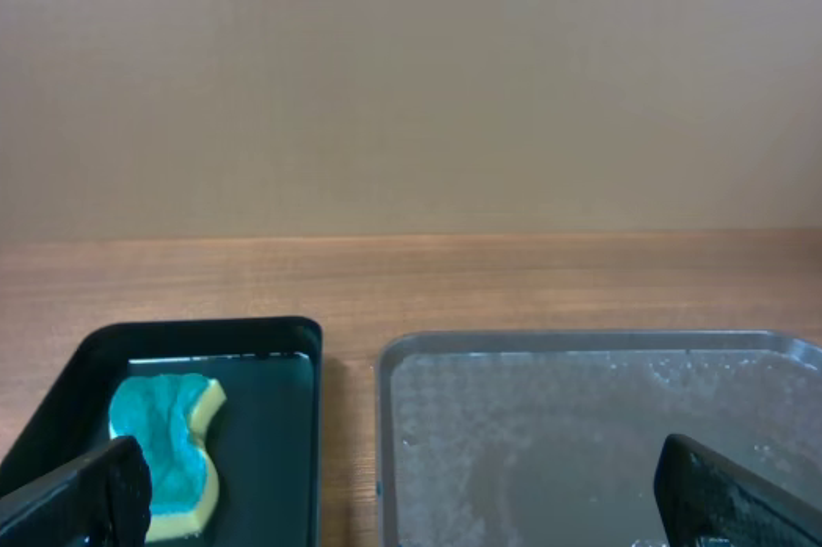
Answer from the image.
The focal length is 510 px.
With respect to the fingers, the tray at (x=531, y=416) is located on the right.
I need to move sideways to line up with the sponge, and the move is 164 millimeters left.
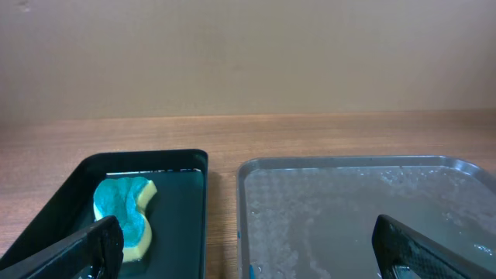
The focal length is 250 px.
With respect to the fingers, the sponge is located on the left.
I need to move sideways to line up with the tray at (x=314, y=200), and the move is 94 millimeters right.
